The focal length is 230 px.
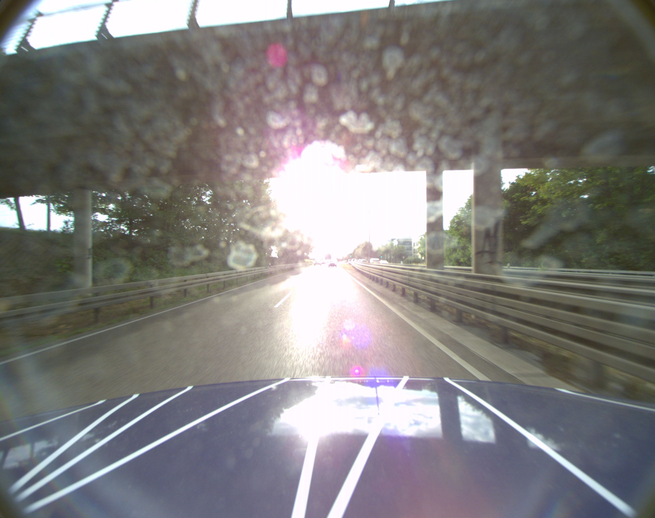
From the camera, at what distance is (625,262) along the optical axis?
14910mm

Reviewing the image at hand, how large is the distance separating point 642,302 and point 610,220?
18.5 m

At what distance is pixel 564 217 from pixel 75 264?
33.4m

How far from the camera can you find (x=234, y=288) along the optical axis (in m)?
15.2

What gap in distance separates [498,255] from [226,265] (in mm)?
23147

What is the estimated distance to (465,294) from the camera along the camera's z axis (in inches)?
172

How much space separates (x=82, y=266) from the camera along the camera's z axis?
366 inches

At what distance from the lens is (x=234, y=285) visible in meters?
16.9

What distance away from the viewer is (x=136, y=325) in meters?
6.32

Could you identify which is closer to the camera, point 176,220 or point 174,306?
point 174,306

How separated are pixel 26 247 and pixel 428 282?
54.0ft

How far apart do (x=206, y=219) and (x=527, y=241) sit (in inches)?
1277

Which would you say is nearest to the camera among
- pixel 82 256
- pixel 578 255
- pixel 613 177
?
pixel 82 256

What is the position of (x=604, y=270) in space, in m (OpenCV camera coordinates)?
(19.55, 0.66, 16.32)

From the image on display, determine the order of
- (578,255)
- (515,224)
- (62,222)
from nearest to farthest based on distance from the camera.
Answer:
1. (62,222)
2. (578,255)
3. (515,224)

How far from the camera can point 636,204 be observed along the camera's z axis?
603 inches

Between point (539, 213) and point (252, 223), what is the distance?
91.8ft

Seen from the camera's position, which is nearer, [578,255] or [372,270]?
[372,270]

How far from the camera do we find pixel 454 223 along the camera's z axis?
33357 millimetres

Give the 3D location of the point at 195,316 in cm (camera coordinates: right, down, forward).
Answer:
(-413, 170, 712)

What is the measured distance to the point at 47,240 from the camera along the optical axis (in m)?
11.5

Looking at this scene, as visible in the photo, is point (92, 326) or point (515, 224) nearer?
point (92, 326)

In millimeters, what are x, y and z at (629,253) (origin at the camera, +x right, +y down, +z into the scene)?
(19227, -517, 14722)
